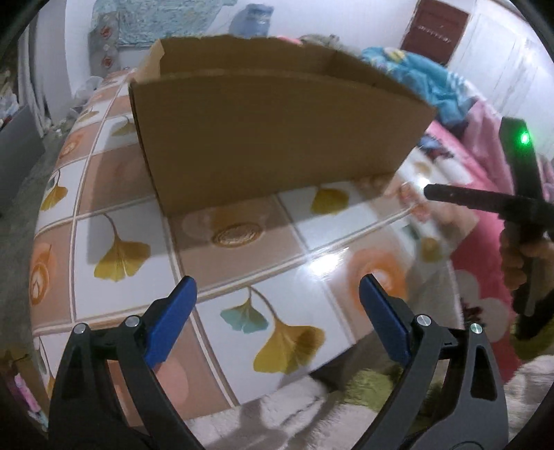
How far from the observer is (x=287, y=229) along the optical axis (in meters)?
0.18

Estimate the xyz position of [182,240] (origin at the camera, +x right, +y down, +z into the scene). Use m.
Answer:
(-0.073, 0.015, 0.152)

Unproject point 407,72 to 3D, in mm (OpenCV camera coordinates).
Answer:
(457, -526, 516)

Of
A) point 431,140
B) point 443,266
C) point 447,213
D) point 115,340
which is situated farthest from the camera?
point 431,140

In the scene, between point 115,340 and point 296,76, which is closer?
point 115,340

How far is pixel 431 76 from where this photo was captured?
1.708 feet

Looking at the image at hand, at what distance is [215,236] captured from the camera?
0.16 metres

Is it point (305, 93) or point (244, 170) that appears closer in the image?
point (305, 93)

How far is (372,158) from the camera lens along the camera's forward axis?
213 millimetres

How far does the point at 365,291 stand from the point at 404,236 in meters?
0.13

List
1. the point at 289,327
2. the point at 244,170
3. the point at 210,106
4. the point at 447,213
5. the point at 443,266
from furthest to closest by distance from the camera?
1. the point at 447,213
2. the point at 443,266
3. the point at 244,170
4. the point at 289,327
5. the point at 210,106

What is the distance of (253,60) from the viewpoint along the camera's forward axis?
0.25m

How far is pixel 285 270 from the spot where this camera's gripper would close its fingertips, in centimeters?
2.6

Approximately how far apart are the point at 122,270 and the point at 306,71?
1.229 feet

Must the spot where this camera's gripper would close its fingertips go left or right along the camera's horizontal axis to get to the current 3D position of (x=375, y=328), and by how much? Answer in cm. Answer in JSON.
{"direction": "right", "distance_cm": 4.9}

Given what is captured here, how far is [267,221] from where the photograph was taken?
0.584ft

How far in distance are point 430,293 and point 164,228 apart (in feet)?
0.86

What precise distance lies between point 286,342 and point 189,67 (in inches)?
12.81

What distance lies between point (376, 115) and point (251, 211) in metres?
0.14

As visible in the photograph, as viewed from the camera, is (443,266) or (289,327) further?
(443,266)

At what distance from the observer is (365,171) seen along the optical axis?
233 millimetres

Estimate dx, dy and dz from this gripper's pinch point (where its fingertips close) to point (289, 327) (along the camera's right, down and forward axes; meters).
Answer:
(0.008, 0.038, 0.001)

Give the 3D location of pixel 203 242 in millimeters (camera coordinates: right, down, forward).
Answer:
(-57, 16, 155)

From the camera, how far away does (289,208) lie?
0.628 ft

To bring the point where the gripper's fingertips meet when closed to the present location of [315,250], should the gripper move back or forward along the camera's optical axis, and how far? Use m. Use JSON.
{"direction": "forward", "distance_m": 0.041}

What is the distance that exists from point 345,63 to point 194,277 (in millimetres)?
372

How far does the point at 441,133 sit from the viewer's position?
43.0cm
